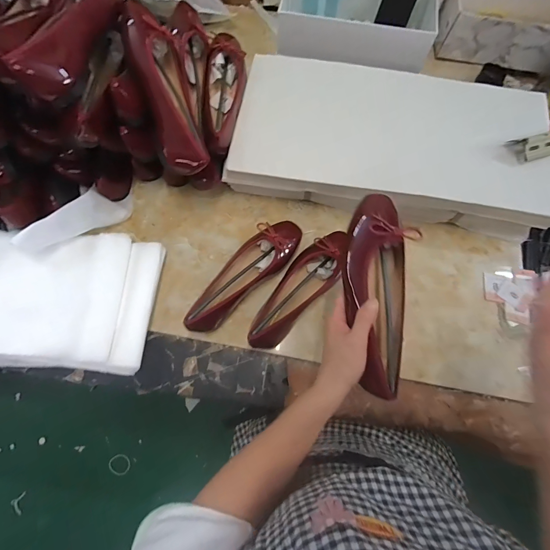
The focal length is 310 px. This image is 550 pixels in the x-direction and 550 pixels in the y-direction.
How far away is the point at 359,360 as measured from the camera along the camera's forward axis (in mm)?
348

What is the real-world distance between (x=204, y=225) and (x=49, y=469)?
1116 millimetres

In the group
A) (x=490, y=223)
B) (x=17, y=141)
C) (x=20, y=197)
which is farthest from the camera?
(x=490, y=223)

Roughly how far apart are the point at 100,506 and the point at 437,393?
1.154 metres

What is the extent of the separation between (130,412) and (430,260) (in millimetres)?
1096

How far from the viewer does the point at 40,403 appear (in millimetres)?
1120

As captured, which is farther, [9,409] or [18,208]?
[9,409]

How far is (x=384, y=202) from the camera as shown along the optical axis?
15.52 inches

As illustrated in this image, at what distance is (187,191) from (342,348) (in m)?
0.405

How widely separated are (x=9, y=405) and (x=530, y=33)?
6.081ft

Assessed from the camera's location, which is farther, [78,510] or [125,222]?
[78,510]

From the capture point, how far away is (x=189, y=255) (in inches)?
21.12

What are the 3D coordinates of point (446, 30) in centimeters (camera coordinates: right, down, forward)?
(36.3, -51.9, 65.8)

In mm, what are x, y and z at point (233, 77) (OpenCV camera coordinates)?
(-74, -348, 549)

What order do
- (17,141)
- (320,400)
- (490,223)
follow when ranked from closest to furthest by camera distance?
(320,400) < (17,141) < (490,223)

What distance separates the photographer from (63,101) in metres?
0.387

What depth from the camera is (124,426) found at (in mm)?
1106

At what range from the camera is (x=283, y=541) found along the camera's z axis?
250mm

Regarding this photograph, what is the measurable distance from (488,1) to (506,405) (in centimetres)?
83.6

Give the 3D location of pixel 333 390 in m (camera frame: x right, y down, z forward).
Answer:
(0.067, 0.132, 0.357)

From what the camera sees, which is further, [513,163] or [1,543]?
[1,543]

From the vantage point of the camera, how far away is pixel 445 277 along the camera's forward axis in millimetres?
539

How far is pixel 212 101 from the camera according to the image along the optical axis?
551 mm
